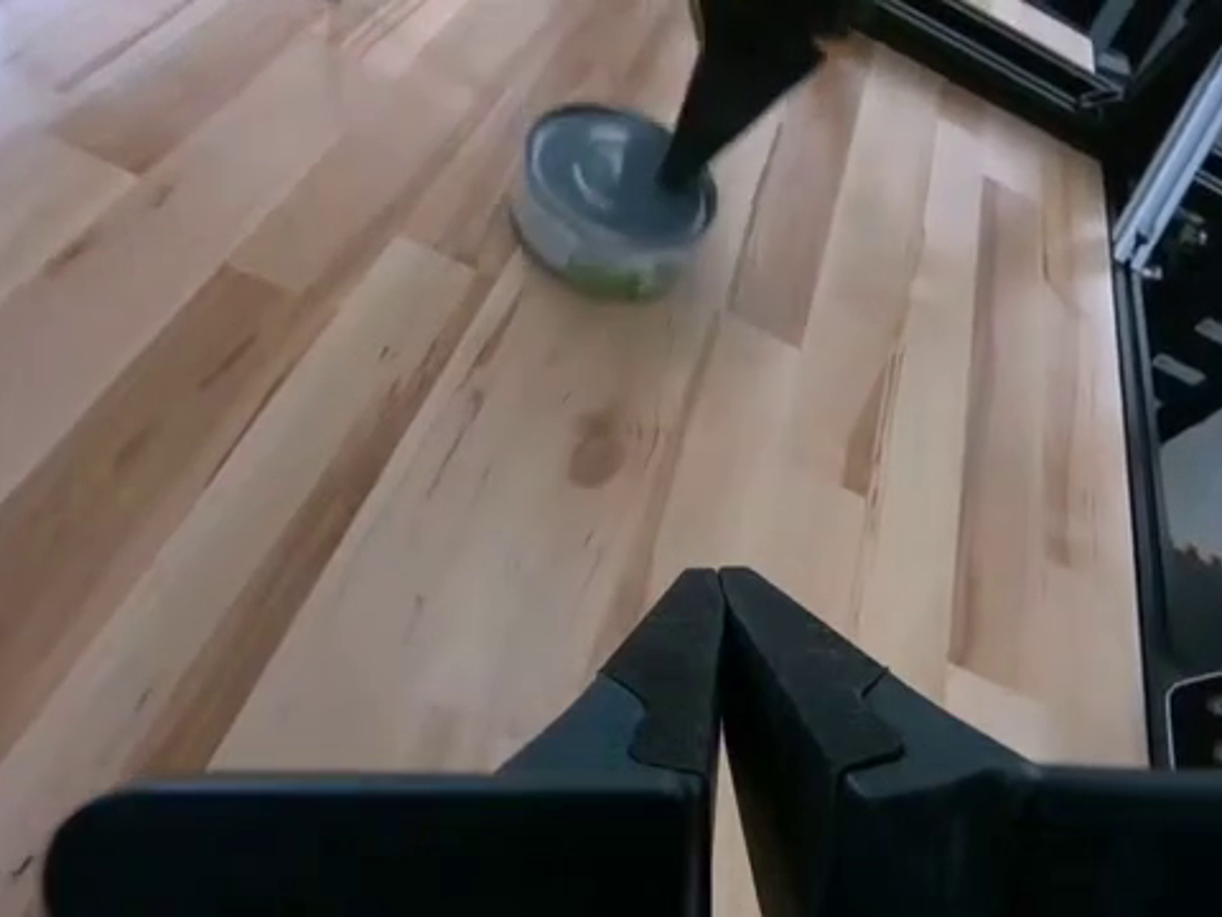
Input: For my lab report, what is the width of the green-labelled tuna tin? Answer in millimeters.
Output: 79 mm
